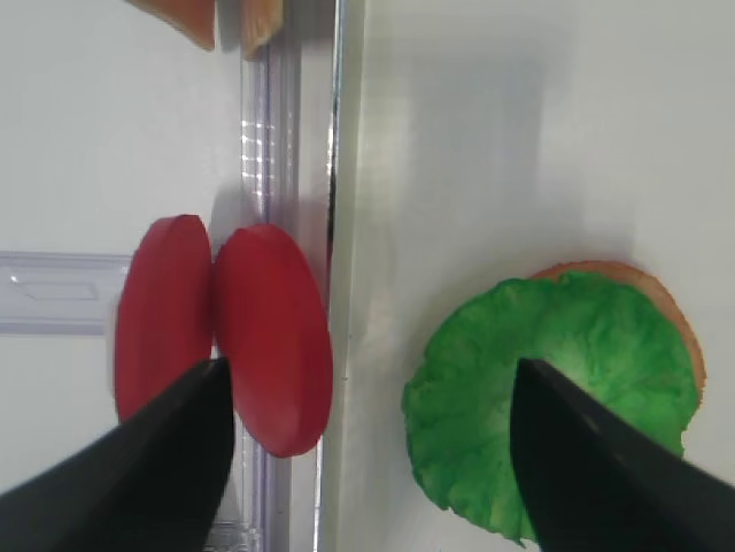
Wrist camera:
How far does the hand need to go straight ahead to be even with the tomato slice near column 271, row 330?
Looks like 5.1 centimetres.
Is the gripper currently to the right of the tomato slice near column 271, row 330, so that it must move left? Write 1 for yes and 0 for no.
1
